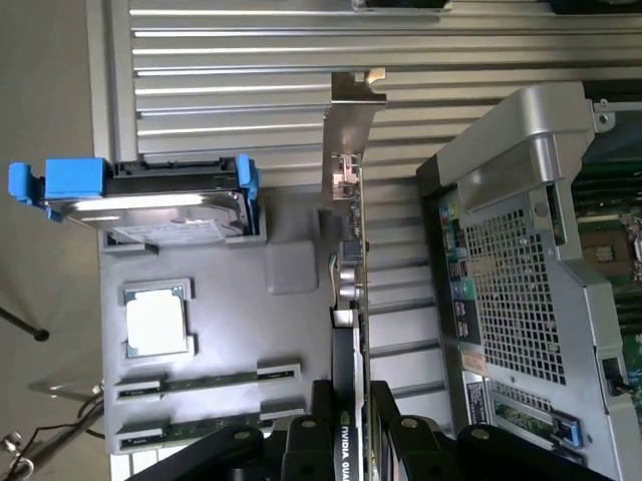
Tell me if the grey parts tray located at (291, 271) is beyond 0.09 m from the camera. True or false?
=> True.
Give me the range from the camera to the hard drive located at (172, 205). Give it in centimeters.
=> 20.9 cm.
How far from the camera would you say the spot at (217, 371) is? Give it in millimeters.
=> 336 mm.
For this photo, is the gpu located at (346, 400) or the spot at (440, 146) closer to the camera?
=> The gpu located at (346, 400).
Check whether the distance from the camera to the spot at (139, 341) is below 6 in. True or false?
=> False.
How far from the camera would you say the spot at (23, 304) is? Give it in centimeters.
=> 112.1 cm.
